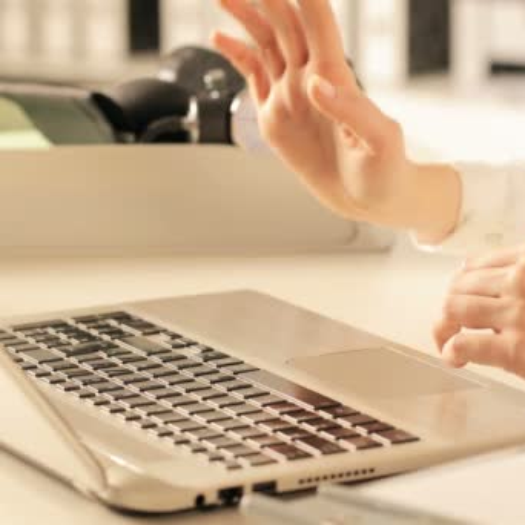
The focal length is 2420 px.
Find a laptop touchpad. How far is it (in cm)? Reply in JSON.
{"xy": [379, 373], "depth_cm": 135.1}
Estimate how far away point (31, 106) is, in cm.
191.3
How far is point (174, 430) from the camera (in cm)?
122.7
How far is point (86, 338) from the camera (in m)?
1.408
